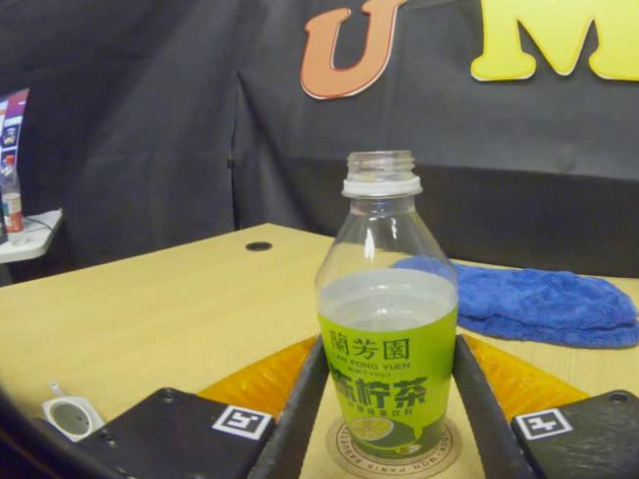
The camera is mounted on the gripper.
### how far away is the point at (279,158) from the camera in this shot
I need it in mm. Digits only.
849

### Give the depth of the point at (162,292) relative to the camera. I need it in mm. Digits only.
427

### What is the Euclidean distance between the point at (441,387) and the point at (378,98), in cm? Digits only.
60.7

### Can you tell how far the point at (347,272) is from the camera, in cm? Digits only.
11.4

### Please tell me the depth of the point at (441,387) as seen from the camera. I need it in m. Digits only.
0.119

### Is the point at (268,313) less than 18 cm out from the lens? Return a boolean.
false

